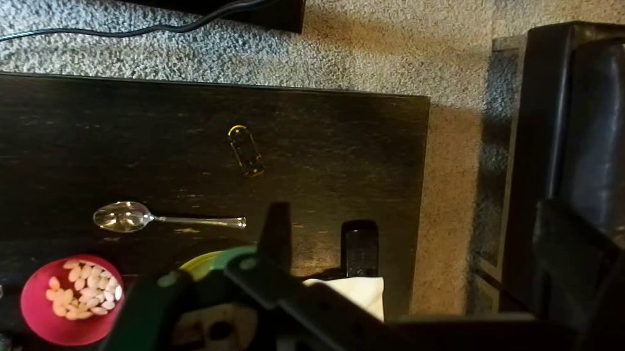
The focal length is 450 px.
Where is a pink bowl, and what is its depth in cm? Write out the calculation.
Pixel: (62, 332)
Edge pixels: (64, 258), (82, 345)
Size in pixels = sqrt((82 - 64)^2 + (345 - 258)^2) = 89 px
Physical size: about 12.1 cm
Distance = focal length * physical size / size in pixels = 450 * 12.1 / 89 = 61.2 cm
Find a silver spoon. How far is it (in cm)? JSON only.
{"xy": [196, 221], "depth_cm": 64.0}
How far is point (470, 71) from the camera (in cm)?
112.1
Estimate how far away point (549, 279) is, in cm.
89.9
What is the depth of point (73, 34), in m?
0.94
